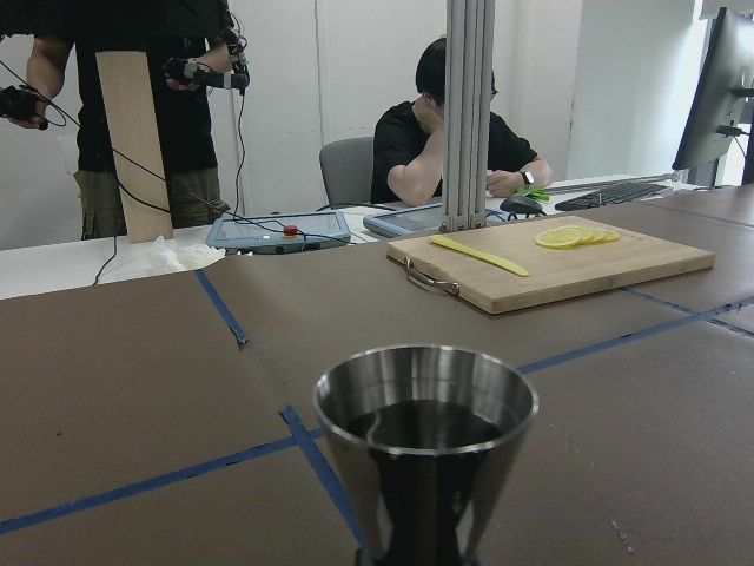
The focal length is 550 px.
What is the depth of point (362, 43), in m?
2.647
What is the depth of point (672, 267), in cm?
63.2
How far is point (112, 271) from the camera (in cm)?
101.8
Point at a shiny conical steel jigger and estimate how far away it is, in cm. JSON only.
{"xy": [428, 459], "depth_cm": 17.0}
